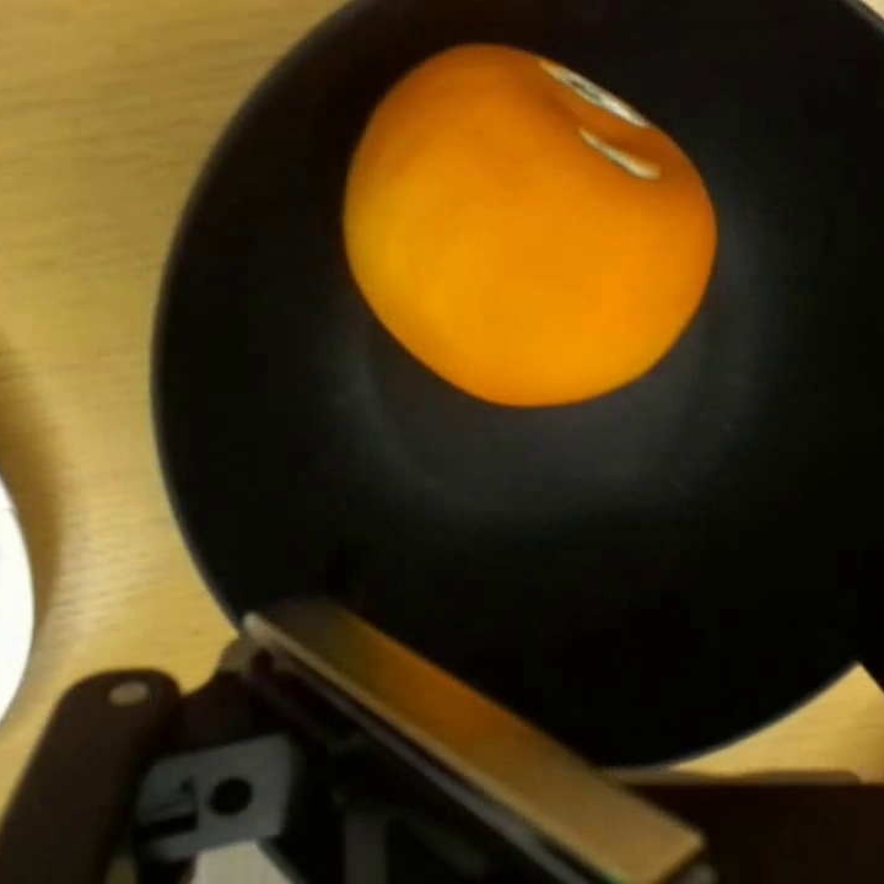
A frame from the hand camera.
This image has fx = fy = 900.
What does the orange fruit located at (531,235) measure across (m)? 0.078
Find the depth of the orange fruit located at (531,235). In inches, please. 6.8
